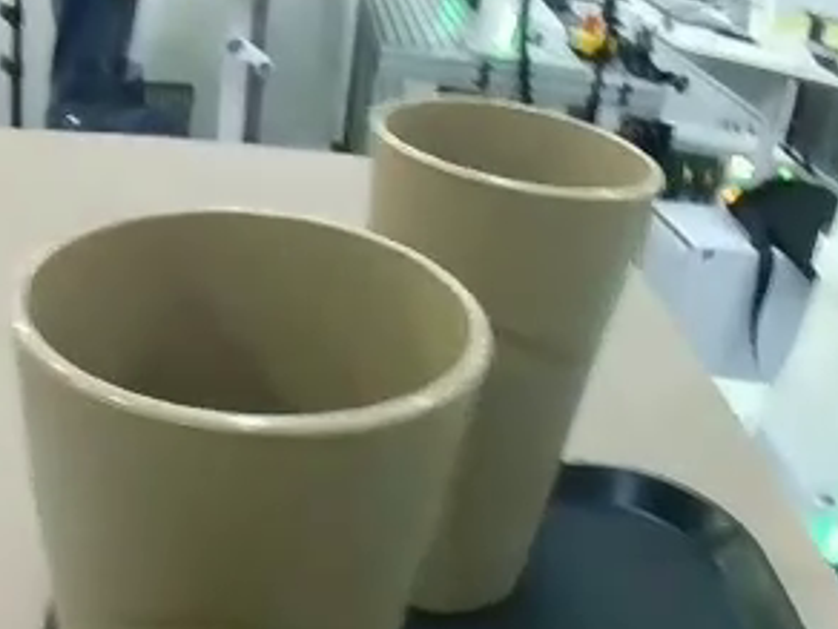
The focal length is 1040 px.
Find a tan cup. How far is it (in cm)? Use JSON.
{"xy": [248, 386], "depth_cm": 23.2}
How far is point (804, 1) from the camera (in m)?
1.932
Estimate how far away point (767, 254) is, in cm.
202.8
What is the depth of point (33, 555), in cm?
35.5
